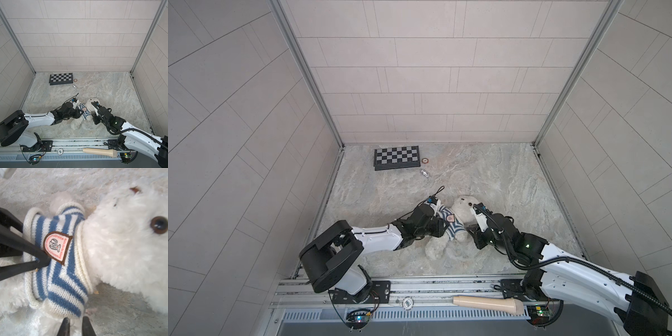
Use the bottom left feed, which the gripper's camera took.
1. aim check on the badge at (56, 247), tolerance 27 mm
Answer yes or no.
No
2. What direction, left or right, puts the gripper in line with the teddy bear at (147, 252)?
right
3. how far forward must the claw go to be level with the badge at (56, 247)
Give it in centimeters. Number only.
6.7
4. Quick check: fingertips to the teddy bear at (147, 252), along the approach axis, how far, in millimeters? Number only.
35
